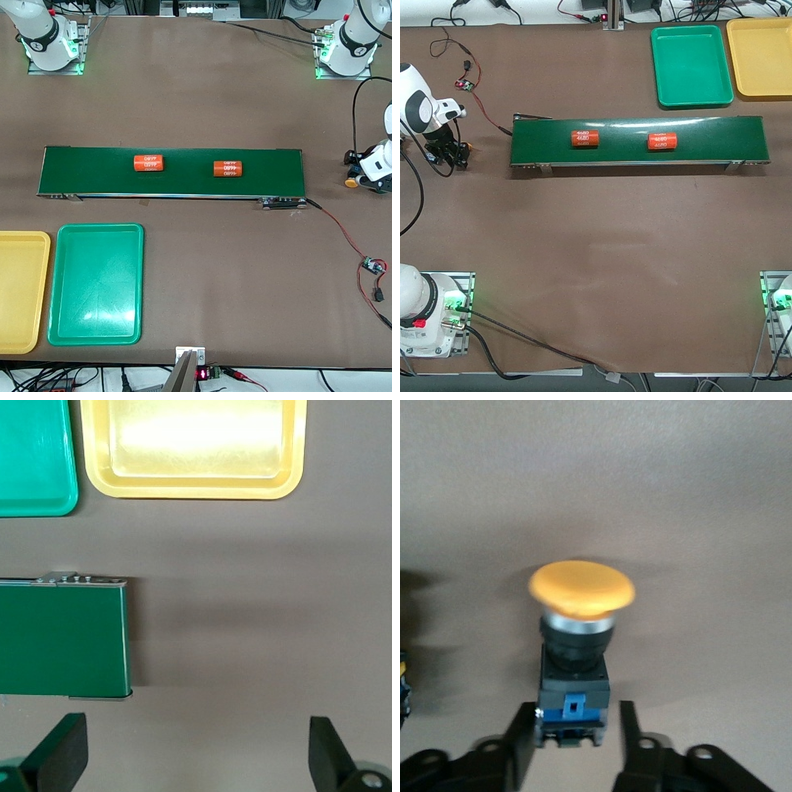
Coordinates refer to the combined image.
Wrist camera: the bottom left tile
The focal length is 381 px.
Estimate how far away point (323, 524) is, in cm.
50.2
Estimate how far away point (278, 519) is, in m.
0.501
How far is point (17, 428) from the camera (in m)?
0.472
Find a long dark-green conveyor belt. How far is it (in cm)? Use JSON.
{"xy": [9, 634], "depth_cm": 47.4}
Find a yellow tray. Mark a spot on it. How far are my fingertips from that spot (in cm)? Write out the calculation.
Where the fingertips would meet: pixel (201, 725), depth: about 16.4 cm
Yellow tray: pixel (195, 420), depth: about 46.9 cm
Forward = object depth - fingertip depth = 46.9 - 16.4 = 30.5 cm
Right of the fingertips: about -2.8 cm
Down from the fingertips: about -26.7 cm
Total distance = sqrt(forward^2 + right^2 + down^2) = sqrt(30.5^2 + (-2.8)^2 + (-26.7)^2) = 40.6 cm
